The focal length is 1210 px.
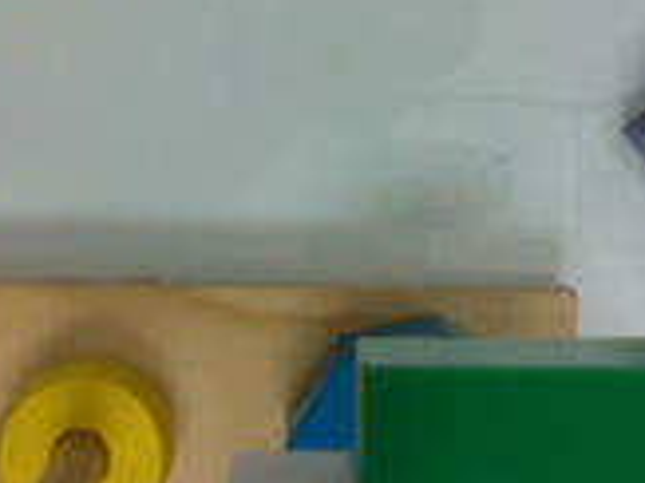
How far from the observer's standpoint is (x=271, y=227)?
361 mm

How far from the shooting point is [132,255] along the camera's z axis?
36.0cm

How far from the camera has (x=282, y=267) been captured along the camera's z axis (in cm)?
36.2

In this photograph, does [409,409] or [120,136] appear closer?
[409,409]

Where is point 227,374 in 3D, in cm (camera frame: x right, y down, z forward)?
(-2.7, 3.8, 34.9)

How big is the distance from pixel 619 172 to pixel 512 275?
0.04m

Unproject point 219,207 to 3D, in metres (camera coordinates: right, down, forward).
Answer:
(-0.031, -0.010, 0.360)

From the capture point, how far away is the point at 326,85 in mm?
356

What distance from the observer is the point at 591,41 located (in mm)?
358

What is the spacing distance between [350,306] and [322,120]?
0.06 metres

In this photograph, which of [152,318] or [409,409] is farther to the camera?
[152,318]

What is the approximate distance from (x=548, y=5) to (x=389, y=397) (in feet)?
0.98

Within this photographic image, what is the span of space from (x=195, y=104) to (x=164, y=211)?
0.108 ft

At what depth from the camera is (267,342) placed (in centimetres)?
34.8

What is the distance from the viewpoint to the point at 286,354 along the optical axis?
0.35 metres

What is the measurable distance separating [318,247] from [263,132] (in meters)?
0.04

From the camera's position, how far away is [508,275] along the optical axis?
0.37 m

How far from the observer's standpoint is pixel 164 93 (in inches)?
13.97

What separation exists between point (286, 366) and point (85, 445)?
61 mm

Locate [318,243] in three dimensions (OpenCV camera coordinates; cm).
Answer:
(-0.1, 0.1, 36.2)
